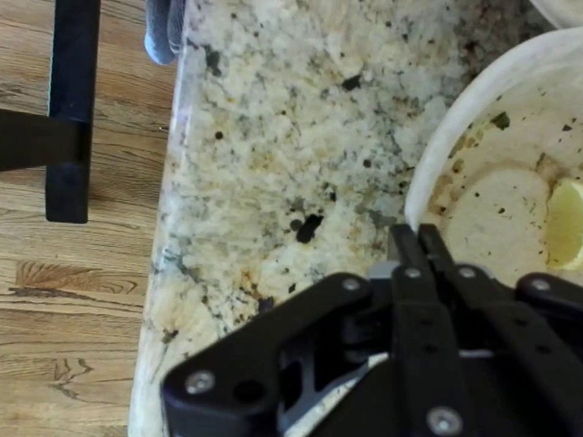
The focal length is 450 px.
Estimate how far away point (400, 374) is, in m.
0.082
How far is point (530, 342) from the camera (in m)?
0.091
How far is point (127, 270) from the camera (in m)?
1.114
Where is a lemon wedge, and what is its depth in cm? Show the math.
Location: (571, 225)
Edge pixels: (570, 270), (574, 180)
Apparent size = √((574 - 570)² + (270 - 180)²) = 90 px
True size ≈ 4.9 cm
Distance from the camera = focal length · true size / apparent size = 450 · 4.9 / 90 = 24.5 cm
